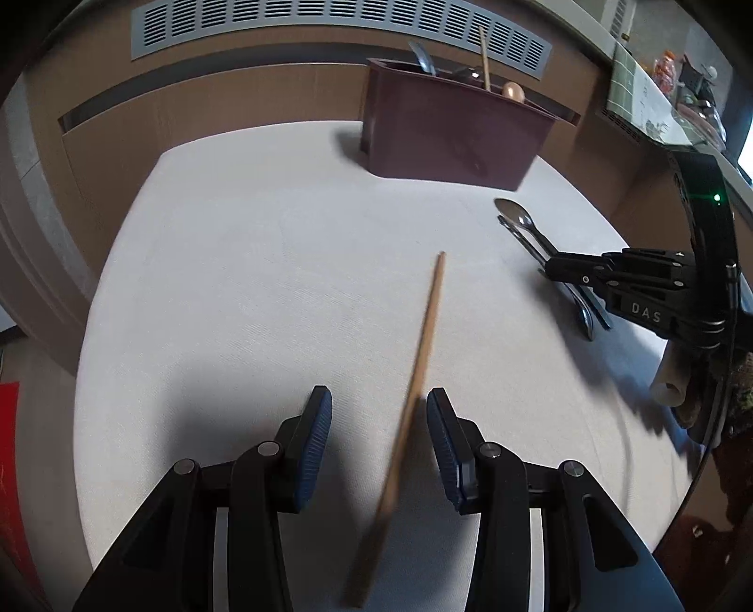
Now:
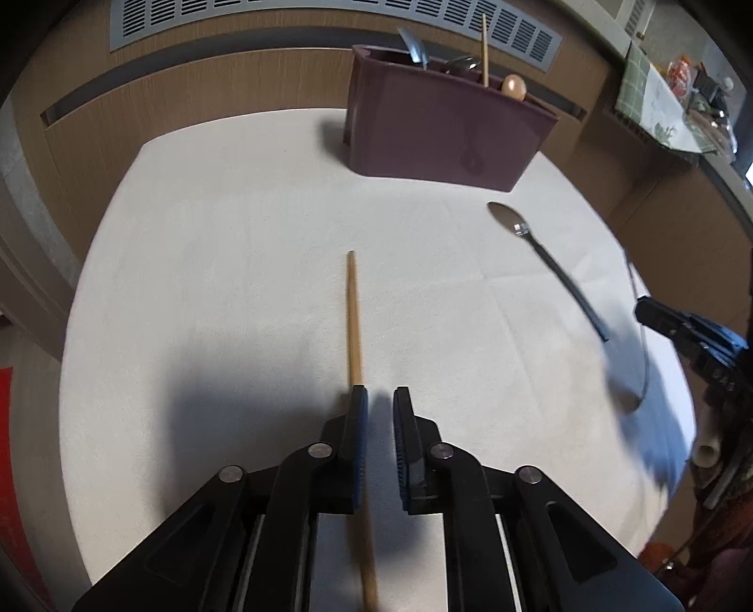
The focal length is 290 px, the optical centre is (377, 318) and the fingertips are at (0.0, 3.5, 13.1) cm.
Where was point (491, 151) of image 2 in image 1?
[497, 153]
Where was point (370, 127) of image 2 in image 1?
[389, 132]
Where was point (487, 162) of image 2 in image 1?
[494, 163]
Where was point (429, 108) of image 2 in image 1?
[442, 112]
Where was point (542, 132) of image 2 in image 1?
[541, 135]
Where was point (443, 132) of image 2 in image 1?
[454, 136]
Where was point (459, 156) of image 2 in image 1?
[468, 159]
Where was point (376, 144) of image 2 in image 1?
[394, 149]
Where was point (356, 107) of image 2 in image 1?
[376, 114]
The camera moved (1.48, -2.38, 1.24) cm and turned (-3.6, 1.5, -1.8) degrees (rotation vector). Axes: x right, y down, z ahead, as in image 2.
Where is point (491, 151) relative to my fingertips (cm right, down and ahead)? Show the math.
Same point in image 1: (497, 153)
Lens distortion: too large to triangulate
Estimated depth ≈ 21.7 cm
Right of the camera ≈ 10.3 cm
Down from the camera ≈ -15.1 cm
Offset = (right, down, depth) − fingertips = (10.3, -15.1, 21.7) − (0.0, 3.5, 13.1) = (10.3, -18.6, 8.6) cm
Is that point where the fingertips would close? no
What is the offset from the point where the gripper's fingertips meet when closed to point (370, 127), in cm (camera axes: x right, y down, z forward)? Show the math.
Same point in image 1: (389, 132)
Lens distortion: too large to triangulate
Estimated depth ≈ 18.7 cm
Right of the camera ≈ -0.5 cm
Down from the camera ≈ -14.6 cm
Offset = (right, down, depth) − fingertips = (-0.5, -14.6, 18.7) − (0.0, 3.5, 13.1) = (-0.5, -18.1, 5.6) cm
Is that point where the fingertips would close? no
